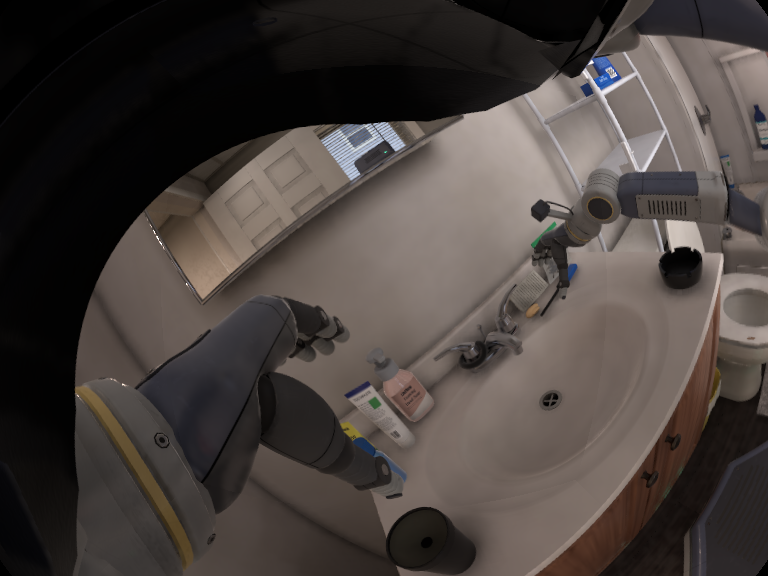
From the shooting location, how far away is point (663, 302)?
33.9 centimetres

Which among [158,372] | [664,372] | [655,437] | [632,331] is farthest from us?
[632,331]

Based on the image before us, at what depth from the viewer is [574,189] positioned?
2.453 feet

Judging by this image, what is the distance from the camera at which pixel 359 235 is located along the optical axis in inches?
23.60

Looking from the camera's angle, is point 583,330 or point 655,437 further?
point 583,330

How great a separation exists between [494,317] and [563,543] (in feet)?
1.772

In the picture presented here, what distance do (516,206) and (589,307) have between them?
1.094 ft

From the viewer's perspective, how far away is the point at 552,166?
2.356ft

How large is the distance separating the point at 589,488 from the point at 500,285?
53.9 centimetres

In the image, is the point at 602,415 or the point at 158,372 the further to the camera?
the point at 602,415

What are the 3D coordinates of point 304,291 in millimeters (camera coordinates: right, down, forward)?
(-167, 7, 581)

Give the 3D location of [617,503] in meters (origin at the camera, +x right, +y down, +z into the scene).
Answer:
(0.349, 0.322, 0.230)

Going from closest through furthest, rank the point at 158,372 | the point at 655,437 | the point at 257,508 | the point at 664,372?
the point at 158,372 → the point at 655,437 → the point at 664,372 → the point at 257,508

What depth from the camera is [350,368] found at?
61.9 cm

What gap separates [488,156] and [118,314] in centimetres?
102.4

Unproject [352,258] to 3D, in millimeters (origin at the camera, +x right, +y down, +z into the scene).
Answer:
(-67, -63, 600)

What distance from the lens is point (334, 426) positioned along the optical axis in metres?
0.101

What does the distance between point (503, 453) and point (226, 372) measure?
53.7 cm

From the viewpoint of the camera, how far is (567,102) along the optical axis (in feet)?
2.393

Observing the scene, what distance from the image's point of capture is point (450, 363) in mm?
651

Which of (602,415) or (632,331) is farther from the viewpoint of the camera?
(632,331)

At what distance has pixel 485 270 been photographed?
0.680 meters

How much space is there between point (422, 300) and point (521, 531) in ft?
1.656
